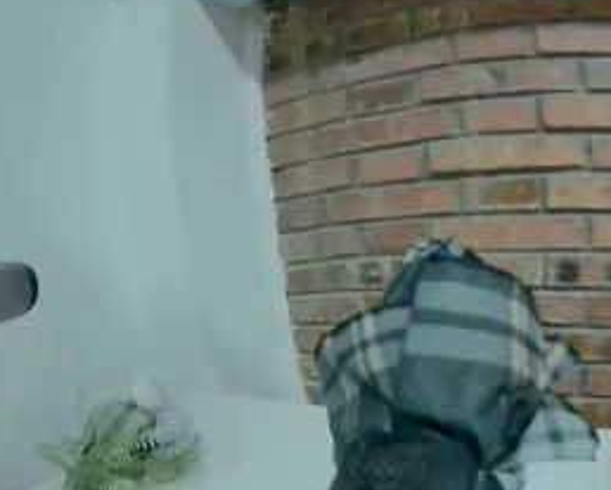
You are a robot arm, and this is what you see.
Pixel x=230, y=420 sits 44.9cm from the camera.
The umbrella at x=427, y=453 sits 6.9cm from the camera.
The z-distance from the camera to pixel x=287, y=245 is 69.9cm.
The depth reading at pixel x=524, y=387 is 7.5cm.
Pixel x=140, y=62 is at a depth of 53.9cm.
